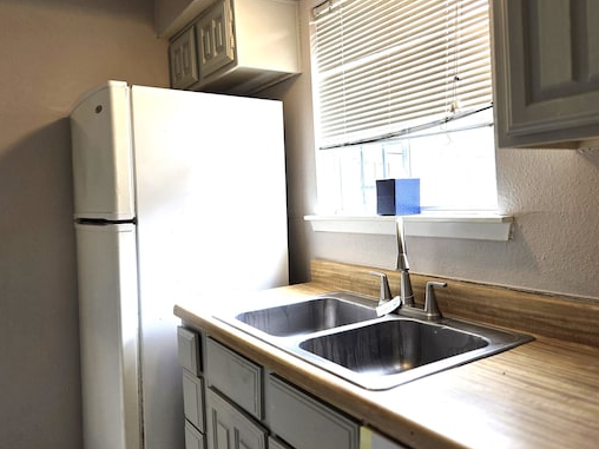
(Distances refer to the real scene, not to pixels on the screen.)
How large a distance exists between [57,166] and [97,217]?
0.69 m

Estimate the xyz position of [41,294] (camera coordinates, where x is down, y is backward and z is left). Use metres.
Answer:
(0.33, -2.46, 1.24)

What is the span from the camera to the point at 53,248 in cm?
249

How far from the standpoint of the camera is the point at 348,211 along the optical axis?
82.5 inches

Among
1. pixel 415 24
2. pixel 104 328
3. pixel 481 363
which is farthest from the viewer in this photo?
pixel 104 328

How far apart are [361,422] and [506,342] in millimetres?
466

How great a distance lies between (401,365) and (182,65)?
191 centimetres

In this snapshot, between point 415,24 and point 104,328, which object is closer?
point 415,24

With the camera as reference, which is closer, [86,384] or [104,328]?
[104,328]

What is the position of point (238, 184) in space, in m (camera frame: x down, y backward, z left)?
(-0.17, -2.07, 0.25)

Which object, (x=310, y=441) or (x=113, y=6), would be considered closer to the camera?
(x=310, y=441)

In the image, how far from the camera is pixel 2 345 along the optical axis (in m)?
2.39

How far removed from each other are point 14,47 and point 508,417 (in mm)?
2608

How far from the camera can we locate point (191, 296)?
1.93 m

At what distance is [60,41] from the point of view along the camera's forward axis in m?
2.51

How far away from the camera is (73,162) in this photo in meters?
2.38

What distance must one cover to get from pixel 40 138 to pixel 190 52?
0.84 metres

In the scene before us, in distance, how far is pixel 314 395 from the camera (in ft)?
3.63

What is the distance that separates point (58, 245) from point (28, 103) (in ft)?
2.30

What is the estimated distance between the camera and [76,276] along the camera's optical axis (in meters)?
2.53

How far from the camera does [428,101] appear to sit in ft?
5.29

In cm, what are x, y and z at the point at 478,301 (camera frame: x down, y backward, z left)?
(22, -142, -52)

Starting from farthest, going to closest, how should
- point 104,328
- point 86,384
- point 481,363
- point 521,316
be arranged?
point 86,384, point 104,328, point 521,316, point 481,363
